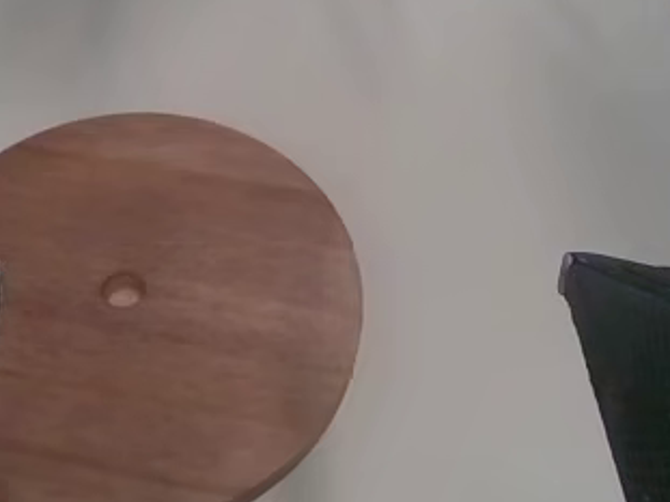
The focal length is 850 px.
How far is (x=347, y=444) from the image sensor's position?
23.8 centimetres

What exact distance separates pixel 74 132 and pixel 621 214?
0.596ft

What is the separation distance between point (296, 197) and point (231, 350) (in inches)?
2.24

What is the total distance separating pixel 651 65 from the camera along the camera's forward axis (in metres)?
0.328

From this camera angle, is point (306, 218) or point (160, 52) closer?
point (306, 218)

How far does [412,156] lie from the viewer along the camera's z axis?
0.295 metres

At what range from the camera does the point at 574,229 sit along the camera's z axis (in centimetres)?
28.4

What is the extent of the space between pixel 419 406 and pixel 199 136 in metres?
0.112

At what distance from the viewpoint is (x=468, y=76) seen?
0.318 metres

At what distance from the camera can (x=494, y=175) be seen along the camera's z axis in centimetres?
29.3

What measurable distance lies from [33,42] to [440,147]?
0.159 metres

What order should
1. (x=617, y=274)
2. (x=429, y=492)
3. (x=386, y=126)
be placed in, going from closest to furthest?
(x=617, y=274) < (x=429, y=492) < (x=386, y=126)

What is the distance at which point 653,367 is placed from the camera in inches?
3.48

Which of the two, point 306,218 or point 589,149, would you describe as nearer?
point 306,218

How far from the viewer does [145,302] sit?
0.245 metres

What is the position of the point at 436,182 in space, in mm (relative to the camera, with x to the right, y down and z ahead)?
(33, -23, 290)

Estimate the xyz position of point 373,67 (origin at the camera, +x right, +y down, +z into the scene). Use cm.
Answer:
(1.4, -6.8, 31.7)

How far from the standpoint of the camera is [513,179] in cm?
29.3

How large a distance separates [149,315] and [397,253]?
0.081 meters

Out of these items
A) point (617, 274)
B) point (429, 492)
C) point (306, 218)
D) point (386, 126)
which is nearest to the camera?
point (617, 274)

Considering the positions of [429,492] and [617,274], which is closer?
[617,274]

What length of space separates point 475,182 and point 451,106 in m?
0.034

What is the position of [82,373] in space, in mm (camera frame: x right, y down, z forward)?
(-70, 34, 231)
